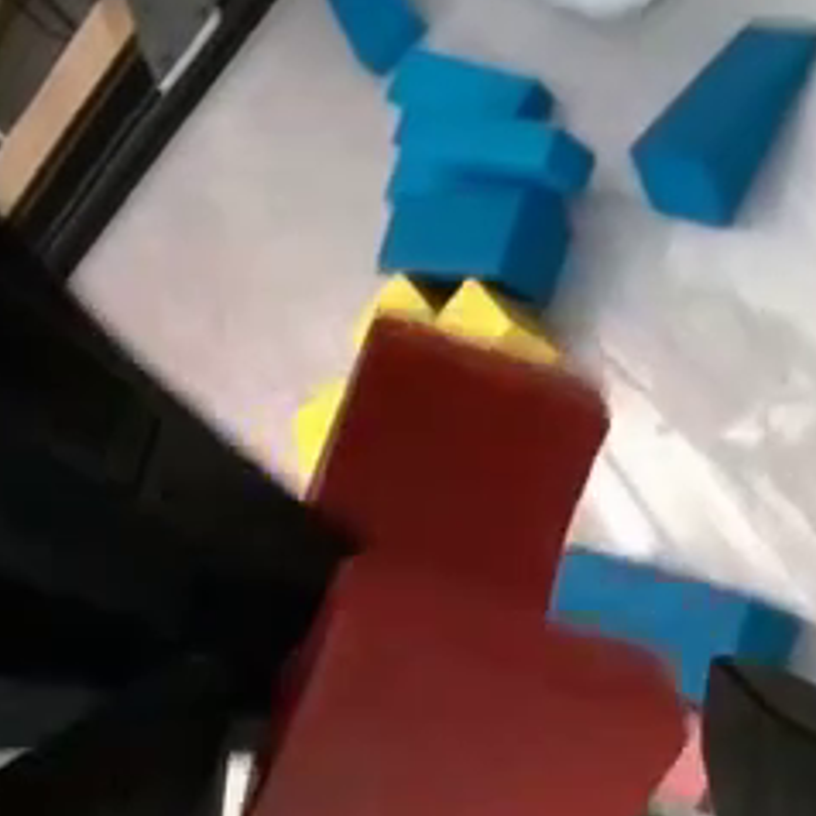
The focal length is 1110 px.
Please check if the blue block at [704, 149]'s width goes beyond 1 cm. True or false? True
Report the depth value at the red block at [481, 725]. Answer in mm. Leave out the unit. 91
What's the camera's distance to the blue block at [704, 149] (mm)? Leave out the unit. 328
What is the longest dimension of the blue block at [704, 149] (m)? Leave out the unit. 0.064
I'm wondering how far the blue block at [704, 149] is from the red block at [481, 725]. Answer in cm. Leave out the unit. 28.6
